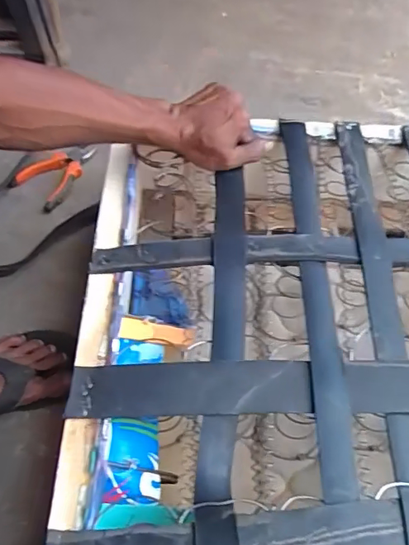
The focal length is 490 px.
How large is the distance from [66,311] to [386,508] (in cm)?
50.6

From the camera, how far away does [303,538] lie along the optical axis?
15.10 inches

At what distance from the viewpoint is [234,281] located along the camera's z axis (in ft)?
1.656

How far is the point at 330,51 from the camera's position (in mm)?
1087

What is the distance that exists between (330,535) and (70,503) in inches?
8.69

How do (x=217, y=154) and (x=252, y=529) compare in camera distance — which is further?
(x=217, y=154)

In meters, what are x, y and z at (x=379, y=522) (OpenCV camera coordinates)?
(0.142, 0.203, 0.391)

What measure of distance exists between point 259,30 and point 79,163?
1.738 ft

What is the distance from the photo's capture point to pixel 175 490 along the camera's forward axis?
50.6cm

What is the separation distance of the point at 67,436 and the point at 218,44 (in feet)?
2.942

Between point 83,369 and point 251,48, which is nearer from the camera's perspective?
point 83,369

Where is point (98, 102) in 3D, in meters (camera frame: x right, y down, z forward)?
(-0.103, -0.165, 0.490)

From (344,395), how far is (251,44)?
0.866 meters

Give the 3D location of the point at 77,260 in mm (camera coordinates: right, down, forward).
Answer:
(-202, -18, 784)

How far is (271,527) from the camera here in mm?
387

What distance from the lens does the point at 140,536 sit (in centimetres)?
38.9

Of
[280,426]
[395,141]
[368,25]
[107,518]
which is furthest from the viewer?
[368,25]

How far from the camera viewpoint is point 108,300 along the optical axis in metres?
0.525

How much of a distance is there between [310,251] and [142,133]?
21.9 centimetres

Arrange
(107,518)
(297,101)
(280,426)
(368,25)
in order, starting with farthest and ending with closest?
(368,25) → (297,101) → (280,426) → (107,518)

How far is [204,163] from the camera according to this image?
0.581 m

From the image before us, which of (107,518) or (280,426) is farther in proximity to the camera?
(280,426)

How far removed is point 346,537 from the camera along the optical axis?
38.3 cm
